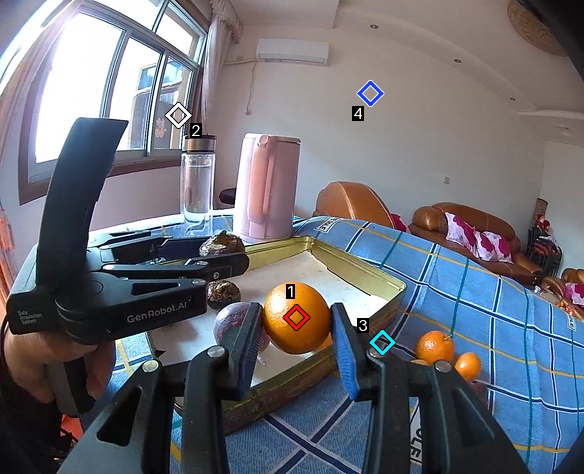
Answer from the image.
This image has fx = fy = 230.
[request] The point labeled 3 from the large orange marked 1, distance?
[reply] Approximately 0.6ft.
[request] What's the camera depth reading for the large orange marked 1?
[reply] Approximately 0.3ft.
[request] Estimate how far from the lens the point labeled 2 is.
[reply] Approximately 5.6ft.
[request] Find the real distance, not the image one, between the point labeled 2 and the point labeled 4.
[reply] Approximately 6.8ft.
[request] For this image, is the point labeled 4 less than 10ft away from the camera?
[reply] Yes.
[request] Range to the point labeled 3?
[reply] Approximately 0.8ft.
